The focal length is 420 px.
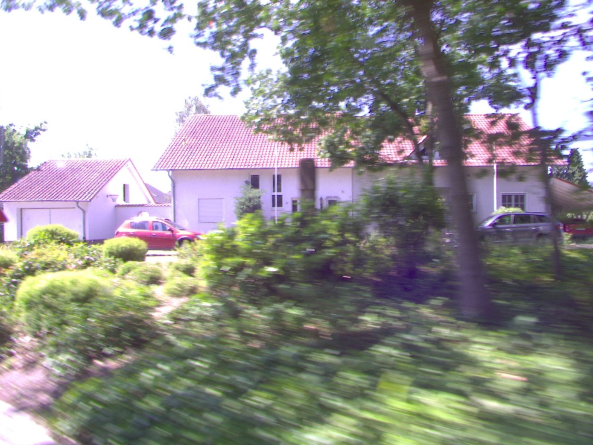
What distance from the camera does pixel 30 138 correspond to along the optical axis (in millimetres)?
26796

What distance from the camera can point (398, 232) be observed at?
7.61m

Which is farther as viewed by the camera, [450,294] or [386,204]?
[386,204]

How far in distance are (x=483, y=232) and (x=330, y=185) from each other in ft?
62.8

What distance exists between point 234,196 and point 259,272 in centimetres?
1835

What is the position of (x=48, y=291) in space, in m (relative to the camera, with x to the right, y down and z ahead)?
(-3.29, 0.88, 5.75)

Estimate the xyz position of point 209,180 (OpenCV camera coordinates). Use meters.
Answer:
(-4.92, -2.27, 24.19)

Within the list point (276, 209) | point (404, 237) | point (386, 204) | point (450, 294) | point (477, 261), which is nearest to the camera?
point (477, 261)

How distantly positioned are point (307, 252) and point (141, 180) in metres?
23.0

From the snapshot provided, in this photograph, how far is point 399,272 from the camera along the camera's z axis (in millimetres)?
7991

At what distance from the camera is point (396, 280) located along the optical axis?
7615 millimetres

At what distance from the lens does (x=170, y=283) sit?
7.85 metres

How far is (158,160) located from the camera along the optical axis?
2438 centimetres

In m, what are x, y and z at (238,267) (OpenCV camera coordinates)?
(-0.94, 0.69, 6.85)

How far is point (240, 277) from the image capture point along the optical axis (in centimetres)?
678

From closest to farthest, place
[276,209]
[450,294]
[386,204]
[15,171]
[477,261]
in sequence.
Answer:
[477,261] → [450,294] → [386,204] → [276,209] → [15,171]

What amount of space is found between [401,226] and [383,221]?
47 cm

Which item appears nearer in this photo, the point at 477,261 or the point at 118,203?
the point at 477,261

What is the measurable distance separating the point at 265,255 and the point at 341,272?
7.08 ft

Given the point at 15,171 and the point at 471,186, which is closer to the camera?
the point at 471,186

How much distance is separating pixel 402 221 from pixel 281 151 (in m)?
17.4

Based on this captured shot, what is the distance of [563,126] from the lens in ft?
25.9

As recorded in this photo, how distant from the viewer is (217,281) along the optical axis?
6.40 m
